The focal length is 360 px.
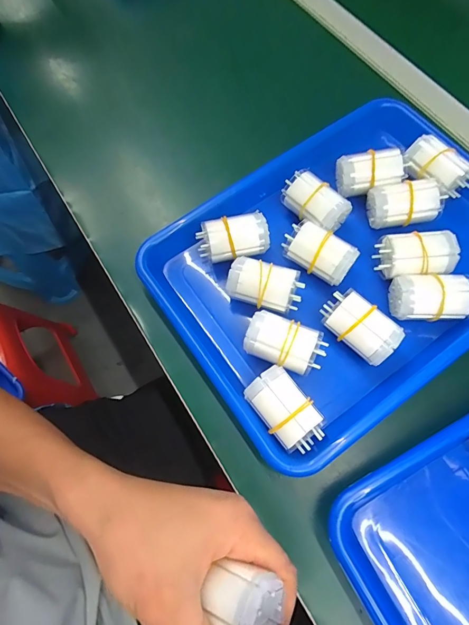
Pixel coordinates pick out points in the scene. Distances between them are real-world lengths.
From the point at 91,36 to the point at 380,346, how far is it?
0.643 metres

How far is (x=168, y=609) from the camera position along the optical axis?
0.575 ft

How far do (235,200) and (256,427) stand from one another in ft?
0.709

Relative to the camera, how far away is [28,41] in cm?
52.4

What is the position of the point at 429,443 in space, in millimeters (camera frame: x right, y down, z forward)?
(146, 98, 272)

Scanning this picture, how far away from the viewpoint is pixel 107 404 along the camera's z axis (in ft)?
1.607

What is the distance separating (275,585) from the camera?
0.192 metres

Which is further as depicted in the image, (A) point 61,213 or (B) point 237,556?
(A) point 61,213

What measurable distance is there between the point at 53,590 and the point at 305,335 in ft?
0.990

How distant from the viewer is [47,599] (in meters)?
0.294

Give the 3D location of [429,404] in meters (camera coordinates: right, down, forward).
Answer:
(0.173, 0.082, 0.321)

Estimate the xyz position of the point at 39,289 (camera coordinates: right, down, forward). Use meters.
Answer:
(-0.591, -0.071, 1.100)

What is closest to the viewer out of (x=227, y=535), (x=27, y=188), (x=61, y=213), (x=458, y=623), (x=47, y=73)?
(x=227, y=535)

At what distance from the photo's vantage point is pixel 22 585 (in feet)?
0.920

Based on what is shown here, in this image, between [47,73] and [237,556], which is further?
[47,73]

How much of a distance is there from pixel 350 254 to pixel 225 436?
7.37 inches

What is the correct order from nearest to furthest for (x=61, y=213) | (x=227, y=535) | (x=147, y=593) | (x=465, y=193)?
(x=147, y=593) < (x=227, y=535) < (x=465, y=193) < (x=61, y=213)

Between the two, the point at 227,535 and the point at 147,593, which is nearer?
the point at 147,593

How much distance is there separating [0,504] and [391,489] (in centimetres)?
38.6

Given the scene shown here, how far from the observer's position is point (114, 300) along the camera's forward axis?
120.0 centimetres

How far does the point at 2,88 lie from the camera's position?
51.2 cm

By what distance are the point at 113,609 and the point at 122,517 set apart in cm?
25.4

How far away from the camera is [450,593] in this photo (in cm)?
25.8
